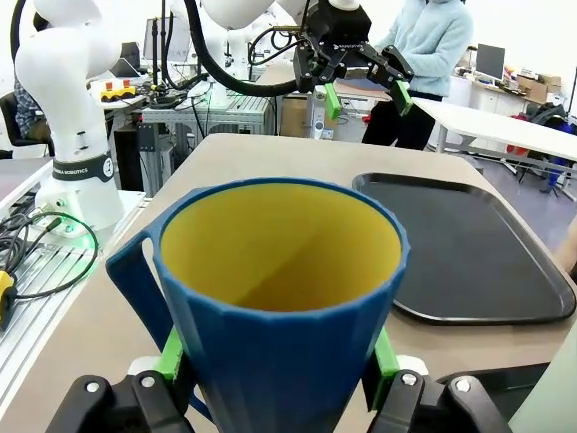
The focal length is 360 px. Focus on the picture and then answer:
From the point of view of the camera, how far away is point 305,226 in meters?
0.133

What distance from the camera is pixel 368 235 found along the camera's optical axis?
11.5 cm

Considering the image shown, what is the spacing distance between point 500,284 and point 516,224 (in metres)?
0.172

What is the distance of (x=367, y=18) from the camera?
1.305 ft

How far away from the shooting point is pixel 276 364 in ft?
0.262

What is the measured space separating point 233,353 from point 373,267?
5.4cm

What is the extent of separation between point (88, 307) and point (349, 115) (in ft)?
14.876

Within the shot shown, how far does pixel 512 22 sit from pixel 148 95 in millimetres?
3879

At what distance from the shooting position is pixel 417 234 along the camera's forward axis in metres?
0.454

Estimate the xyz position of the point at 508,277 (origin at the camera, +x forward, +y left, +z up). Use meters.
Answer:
(0.381, -0.270, -0.073)

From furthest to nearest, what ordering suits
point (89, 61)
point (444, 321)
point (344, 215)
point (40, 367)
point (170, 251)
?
point (89, 61), point (444, 321), point (40, 367), point (344, 215), point (170, 251)

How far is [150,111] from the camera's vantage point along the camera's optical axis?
1650mm

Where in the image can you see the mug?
(282, 306)

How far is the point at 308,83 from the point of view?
0.401 m

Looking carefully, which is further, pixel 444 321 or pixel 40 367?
pixel 444 321

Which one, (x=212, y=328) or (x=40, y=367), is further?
(x=40, y=367)

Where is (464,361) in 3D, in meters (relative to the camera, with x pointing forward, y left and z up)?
(0.274, -0.156, -0.127)

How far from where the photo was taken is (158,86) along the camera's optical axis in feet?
6.161
